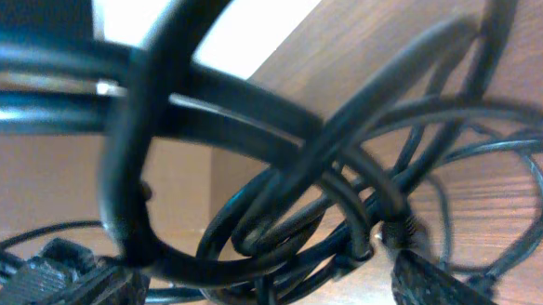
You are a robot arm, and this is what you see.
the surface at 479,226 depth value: 0.283 metres.
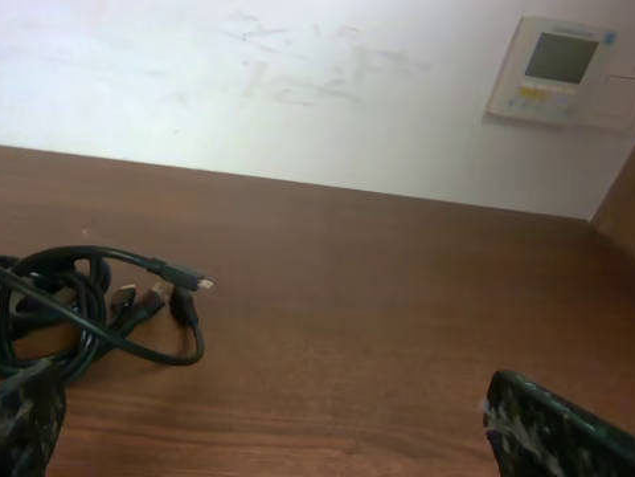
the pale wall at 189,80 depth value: 0.543 metres.
